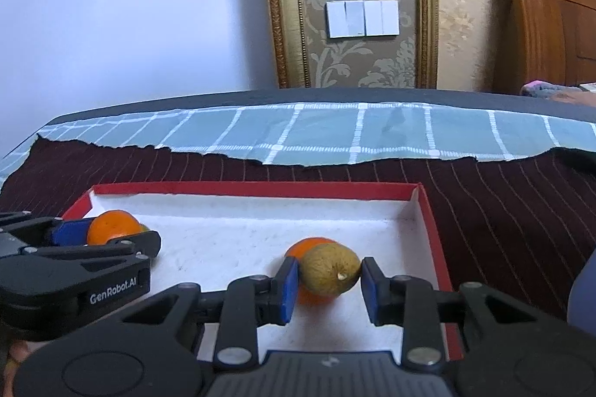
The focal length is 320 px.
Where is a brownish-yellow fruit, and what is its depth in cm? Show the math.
Position in the image: (329, 270)
Opposite edges: (330, 243), (330, 296)
Apparent size = 296 - 243 = 53 px
Physical size ≈ 2.4 cm
Depth = focal length * physical size / apparent size = 320 * 2.4 / 53 = 14.5 cm
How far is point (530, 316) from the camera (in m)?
0.064
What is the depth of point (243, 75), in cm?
82.5
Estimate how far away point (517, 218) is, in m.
0.244
